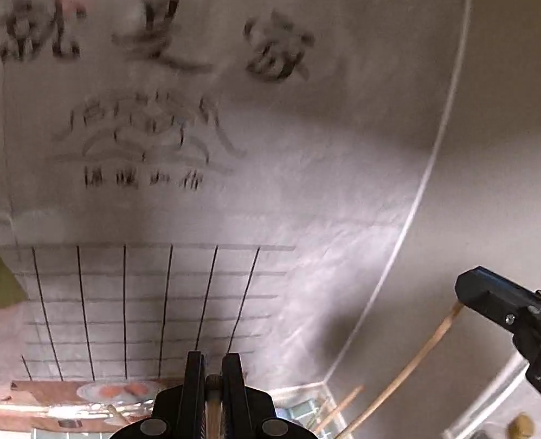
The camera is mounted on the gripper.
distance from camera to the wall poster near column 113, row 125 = 213 mm
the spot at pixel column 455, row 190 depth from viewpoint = 316 mm
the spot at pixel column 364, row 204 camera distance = 336 mm
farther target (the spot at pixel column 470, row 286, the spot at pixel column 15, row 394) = the spot at pixel column 15, row 394
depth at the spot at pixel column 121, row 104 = 209 mm
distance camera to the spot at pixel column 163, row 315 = 311 mm
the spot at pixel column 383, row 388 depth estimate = 379 mm
